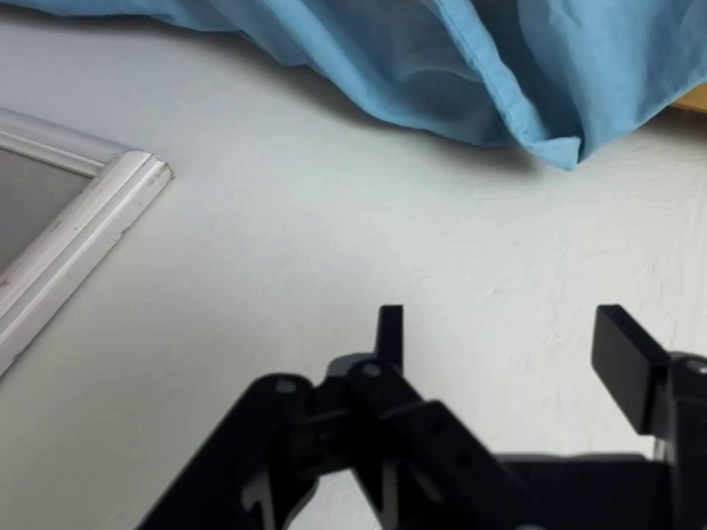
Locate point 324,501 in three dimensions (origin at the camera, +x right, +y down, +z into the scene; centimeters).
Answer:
(-1.2, 10.1, 23.2)

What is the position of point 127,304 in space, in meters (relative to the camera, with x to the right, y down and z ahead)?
(-0.122, 0.021, 0.305)

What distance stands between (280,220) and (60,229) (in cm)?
11.9

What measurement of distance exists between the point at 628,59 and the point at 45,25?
1.451 feet

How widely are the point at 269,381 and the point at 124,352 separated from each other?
0.655 ft

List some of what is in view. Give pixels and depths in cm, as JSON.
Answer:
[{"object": "blue cloth", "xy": [554, 152], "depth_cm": 27.9}]

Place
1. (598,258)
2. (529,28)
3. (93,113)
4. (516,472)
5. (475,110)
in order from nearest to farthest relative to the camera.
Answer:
1. (516,472)
2. (529,28)
3. (598,258)
4. (475,110)
5. (93,113)

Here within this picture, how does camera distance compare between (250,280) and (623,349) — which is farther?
(250,280)

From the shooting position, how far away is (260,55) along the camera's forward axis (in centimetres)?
41.4

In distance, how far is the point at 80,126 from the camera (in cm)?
39.0

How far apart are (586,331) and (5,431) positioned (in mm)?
286

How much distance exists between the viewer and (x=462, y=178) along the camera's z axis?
329 mm

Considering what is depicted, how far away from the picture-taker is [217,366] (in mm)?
279

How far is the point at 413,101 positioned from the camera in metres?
0.333

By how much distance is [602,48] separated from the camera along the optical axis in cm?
24.7

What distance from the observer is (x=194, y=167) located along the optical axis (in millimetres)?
358

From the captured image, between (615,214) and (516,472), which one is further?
(615,214)

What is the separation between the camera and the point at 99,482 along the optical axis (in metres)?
0.253
